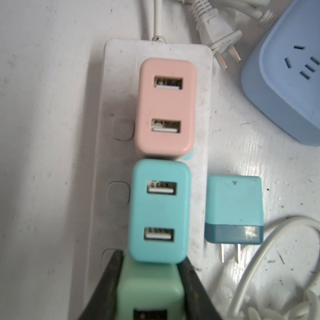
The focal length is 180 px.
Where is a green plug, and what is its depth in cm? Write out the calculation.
Pixel: (150, 291)
Edge pixels: (117, 285), (182, 285)
Size in the image = 182 − 117 = 65 px
Real size ≈ 2.5 cm
Distance from the camera = focal length × real size ÷ size in the image = 180 × 2.5 ÷ 65 = 6.9 cm
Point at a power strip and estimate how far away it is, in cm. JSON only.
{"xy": [110, 160], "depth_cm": 12.3}
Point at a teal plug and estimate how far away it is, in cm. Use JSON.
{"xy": [158, 211], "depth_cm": 7.6}
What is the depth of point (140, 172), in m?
0.077
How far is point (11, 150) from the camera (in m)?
0.153
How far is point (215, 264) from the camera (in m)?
0.148
